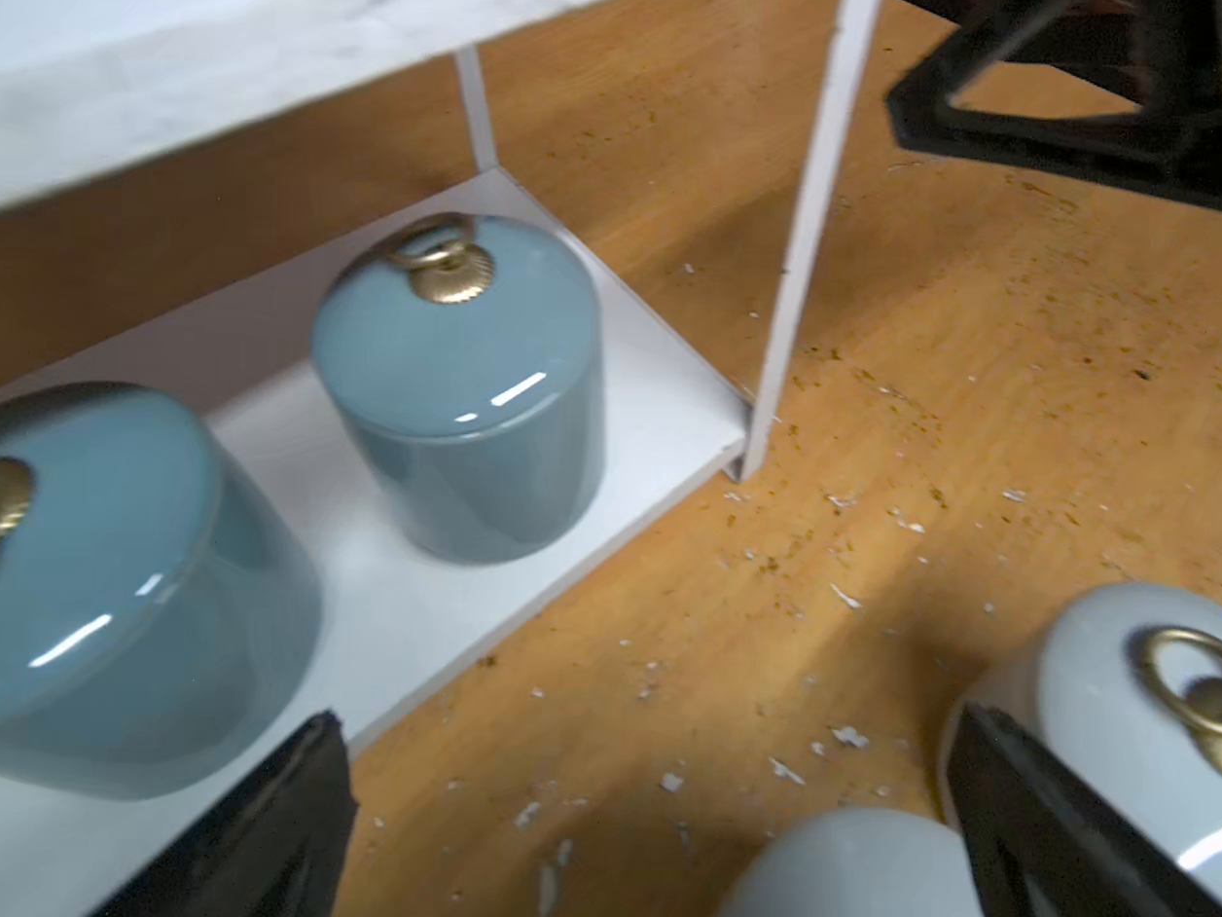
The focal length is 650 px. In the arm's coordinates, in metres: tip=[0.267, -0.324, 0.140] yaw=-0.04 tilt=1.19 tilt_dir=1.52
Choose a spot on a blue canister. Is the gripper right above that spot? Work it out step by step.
Blue canister: at (454, 349)
Where the gripper would land: (628, 867)
Gap right in the picture ≈ -0.044 m
Gap up in the picture ≈ 0.080 m
Picture right, in the arm's axes = (cos(yaw), sin(yaw)) = (cos(-0.04), sin(-0.04)) = (0.999, -0.040)
Picture up, in the arm's axes = (-sin(yaw), cos(yaw)) = (0.040, 0.999)
Move = gap right * picture right + gap up * picture up = -0.044 * (0.999, -0.040) + 0.080 * (0.040, 0.999) = (-0.041, 0.082) m
New position = tip + move = (0.267, -0.324) + (-0.041, 0.082) = (0.226, -0.242) m
Length of the move = sqrt((-0.041)^2 + 0.082^2) = 0.092 m
Lined up (within 0.02 m)? 0.092 >= 0.02, so no
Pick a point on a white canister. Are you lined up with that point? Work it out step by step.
White canister: at (1174, 707)
Where the gripper would land: (628, 867)
Gap right in the picture ≈ 0.115 m
Gap up in the picture ≈ 0.017 m
Picture right, in the arm's axes = (cos(yaw), sin(yaw)) = (cos(-0.04), sin(-0.04)) = (0.999, -0.040)
Picture up, in the arm's axes = (-sin(yaw), cos(yaw)) = (0.040, 0.999)
Move = gap right * picture right + gap up * picture up = 0.115 * (0.999, -0.040) + 0.017 * (0.040, 0.999) = (0.116, 0.012) m
New position = tip + move = (0.267, -0.324) + (0.116, 0.012) = (0.383, -0.312) m
Length of the move = sqrt(0.116^2 + 0.012^2) = 0.117 m
Lined up (within 0.02 m)? 0.117 >= 0.02, so no
